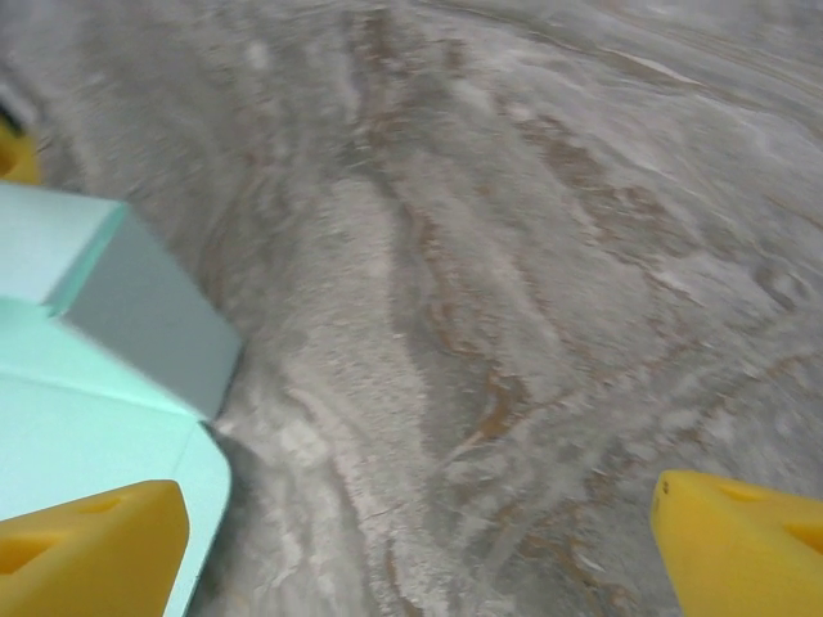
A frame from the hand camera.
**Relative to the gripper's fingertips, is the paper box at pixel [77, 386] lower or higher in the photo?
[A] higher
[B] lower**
A

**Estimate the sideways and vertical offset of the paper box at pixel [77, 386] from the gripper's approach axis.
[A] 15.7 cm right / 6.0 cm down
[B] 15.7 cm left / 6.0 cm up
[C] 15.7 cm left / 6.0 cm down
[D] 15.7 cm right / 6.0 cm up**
C

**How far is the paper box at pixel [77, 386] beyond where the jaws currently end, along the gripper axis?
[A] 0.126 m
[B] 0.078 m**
A

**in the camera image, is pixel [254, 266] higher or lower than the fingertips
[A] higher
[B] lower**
A

